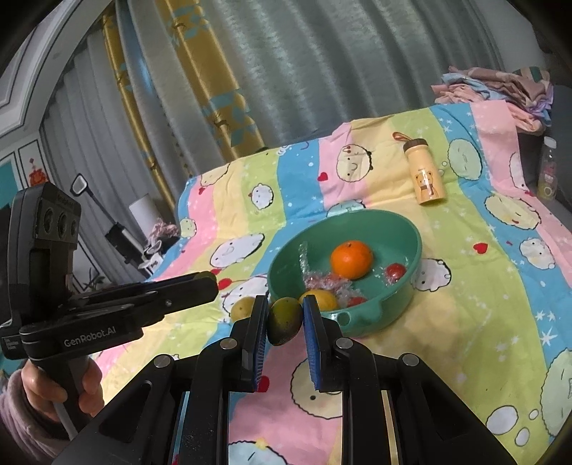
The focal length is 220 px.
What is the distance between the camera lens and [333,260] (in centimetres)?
32.5

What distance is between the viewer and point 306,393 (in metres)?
0.200

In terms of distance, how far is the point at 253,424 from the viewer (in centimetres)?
18.1

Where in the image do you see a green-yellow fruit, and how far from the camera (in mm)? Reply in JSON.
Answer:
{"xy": [284, 320], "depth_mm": 109}

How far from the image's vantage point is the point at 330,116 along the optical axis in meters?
0.834

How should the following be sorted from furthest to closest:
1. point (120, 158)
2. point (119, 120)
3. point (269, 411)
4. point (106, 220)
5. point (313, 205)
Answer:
point (106, 220)
point (120, 158)
point (119, 120)
point (313, 205)
point (269, 411)

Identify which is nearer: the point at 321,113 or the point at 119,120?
the point at 321,113

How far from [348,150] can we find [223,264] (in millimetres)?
418

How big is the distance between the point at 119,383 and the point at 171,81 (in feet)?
4.415

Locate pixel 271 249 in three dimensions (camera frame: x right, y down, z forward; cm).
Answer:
(-2.9, 1.2, 51.5)

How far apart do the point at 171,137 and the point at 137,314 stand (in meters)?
1.257

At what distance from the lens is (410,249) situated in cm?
26.7

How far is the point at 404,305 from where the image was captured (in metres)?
0.215

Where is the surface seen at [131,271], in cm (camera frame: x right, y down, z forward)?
(-146.2, 25.7, 173.2)

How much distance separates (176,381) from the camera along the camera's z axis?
0.062 m

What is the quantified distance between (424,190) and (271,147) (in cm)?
80.4

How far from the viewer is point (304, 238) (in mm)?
359

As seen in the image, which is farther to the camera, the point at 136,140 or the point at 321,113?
the point at 136,140
